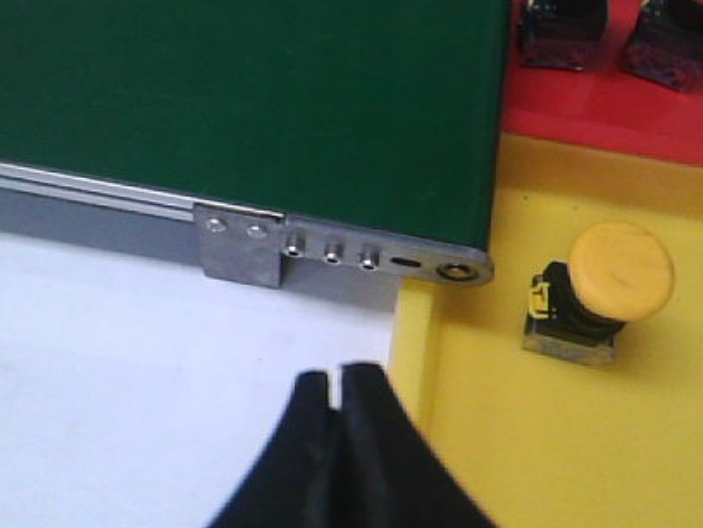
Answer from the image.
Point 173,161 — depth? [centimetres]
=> The camera is 31.2 centimetres from point 173,161.
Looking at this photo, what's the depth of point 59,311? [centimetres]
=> Around 36.0 centimetres.
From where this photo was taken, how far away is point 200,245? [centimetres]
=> About 34.0 centimetres.
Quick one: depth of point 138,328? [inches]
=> Point 138,328 sits about 14.2 inches away.
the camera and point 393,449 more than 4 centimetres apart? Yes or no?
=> yes
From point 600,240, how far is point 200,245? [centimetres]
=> I'd say 15.4 centimetres.
